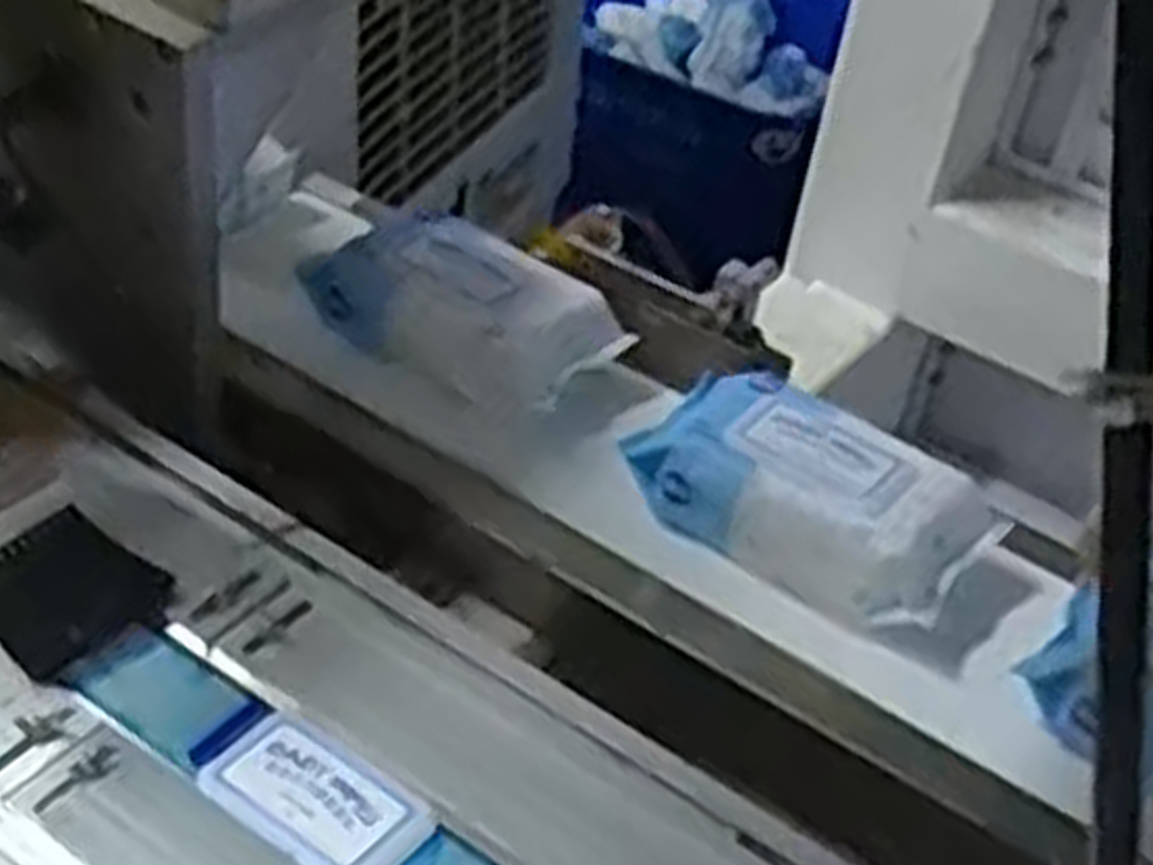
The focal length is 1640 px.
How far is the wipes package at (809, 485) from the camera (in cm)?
90.9
